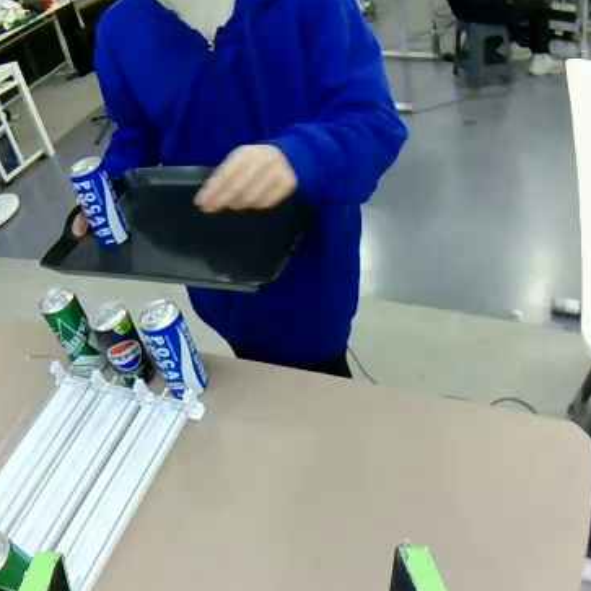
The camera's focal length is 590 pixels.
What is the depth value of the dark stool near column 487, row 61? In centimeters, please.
The depth is 305.7 centimeters.
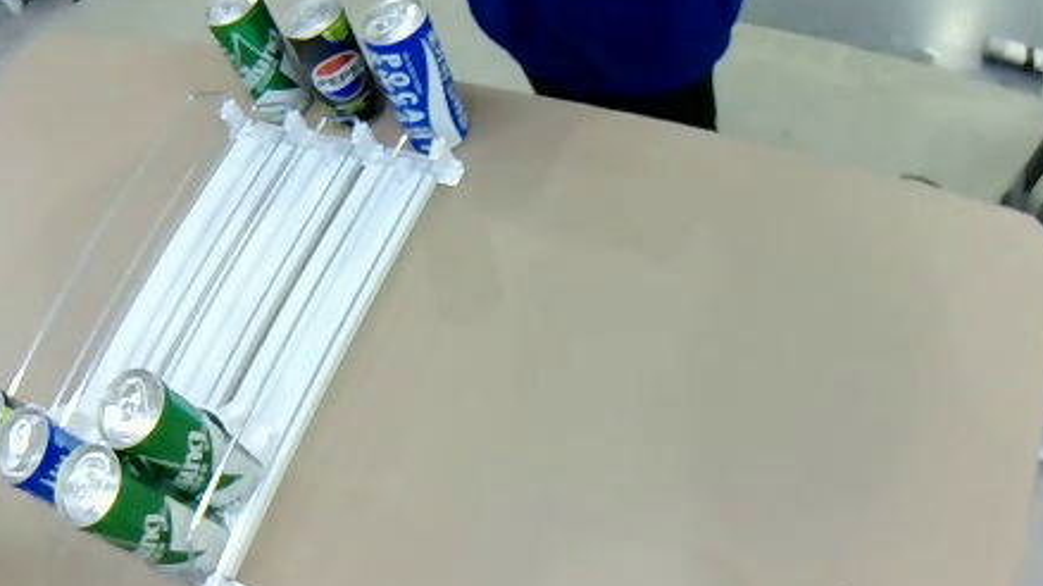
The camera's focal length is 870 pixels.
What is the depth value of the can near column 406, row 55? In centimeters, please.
The depth is 59.5 centimeters.
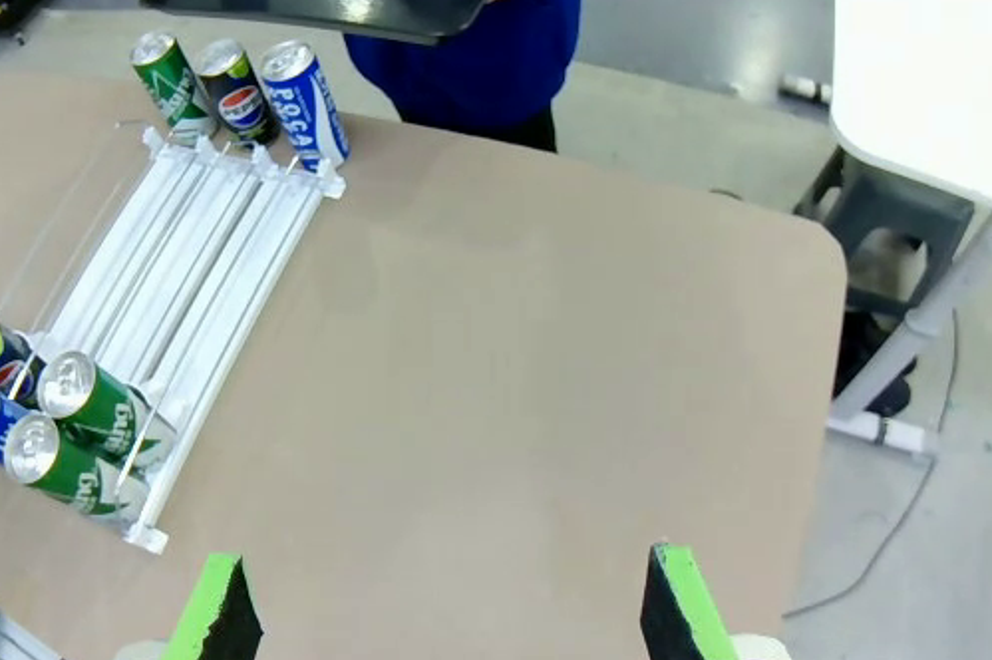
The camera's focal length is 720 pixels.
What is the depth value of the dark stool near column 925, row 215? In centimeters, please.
The depth is 116.0 centimeters.
